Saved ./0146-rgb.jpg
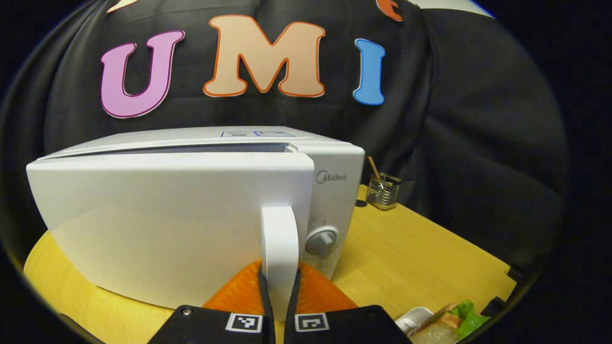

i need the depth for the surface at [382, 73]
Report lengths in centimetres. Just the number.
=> 58.8
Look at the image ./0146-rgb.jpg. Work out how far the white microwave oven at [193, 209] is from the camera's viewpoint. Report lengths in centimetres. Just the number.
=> 11.4
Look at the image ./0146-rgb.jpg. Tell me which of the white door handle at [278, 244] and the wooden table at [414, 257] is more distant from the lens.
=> wooden table
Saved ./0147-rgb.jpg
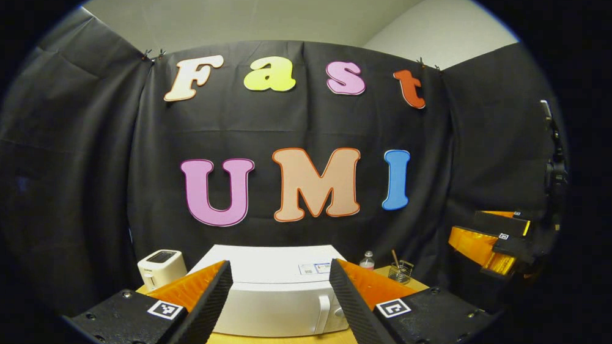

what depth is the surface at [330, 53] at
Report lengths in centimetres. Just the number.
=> 83.1
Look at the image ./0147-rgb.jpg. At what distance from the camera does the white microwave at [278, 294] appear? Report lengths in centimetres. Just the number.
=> 32.9
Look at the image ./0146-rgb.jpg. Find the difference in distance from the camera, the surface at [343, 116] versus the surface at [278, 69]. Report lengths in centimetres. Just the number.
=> 13.1
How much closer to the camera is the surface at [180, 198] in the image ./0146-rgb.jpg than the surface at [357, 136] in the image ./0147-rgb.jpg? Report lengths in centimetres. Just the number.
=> 66.3
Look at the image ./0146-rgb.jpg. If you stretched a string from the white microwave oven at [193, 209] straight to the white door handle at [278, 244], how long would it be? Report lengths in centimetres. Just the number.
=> 6.4
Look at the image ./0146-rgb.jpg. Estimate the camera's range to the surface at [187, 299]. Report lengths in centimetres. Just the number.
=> 13.3
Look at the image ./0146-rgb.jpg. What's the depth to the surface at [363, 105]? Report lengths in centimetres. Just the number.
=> 60.3
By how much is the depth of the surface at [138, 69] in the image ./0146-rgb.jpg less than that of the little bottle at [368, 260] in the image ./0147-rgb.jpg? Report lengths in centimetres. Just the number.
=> 30.8
